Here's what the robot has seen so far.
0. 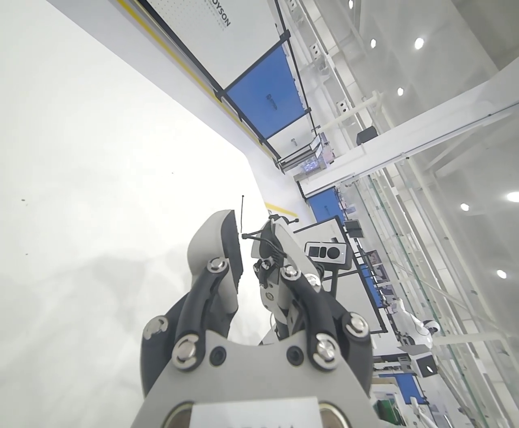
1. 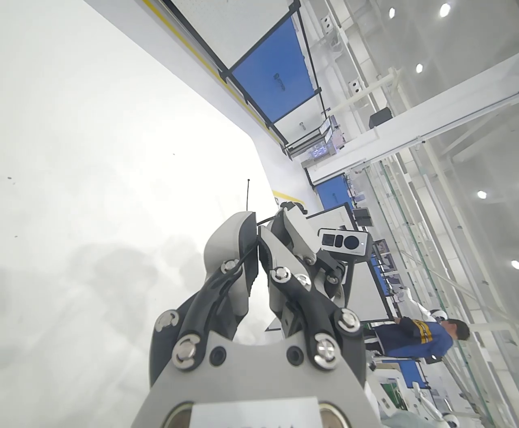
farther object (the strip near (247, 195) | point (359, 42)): Point (359, 42).
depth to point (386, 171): 4.4 meters.
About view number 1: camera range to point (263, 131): 2.8 meters.
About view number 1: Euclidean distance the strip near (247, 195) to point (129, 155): 0.3 meters.
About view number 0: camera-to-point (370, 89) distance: 4.0 meters.
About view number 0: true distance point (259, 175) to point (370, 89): 3.7 meters.
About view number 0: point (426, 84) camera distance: 3.1 meters.
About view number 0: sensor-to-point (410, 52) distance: 3.1 meters.
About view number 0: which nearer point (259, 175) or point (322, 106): Point (259, 175).
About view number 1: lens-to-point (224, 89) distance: 2.1 meters.
